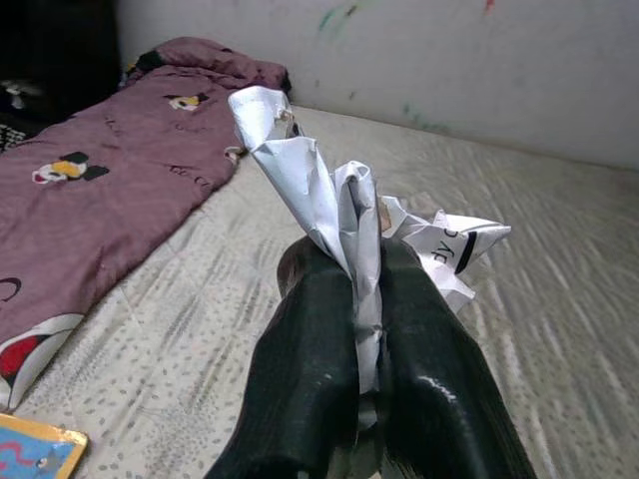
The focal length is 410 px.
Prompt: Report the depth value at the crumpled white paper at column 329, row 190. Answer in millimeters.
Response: Estimated at 79 mm.

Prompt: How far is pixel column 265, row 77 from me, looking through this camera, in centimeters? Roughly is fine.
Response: 122 cm, roughly.

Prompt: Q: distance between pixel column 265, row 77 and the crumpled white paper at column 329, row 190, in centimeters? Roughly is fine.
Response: The distance is about 124 cm.

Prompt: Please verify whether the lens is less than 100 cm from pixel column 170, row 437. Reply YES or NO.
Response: YES

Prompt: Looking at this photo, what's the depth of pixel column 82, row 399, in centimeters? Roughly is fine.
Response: 44 cm or so.

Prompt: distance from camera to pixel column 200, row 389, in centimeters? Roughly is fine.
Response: Close to 47 cm.

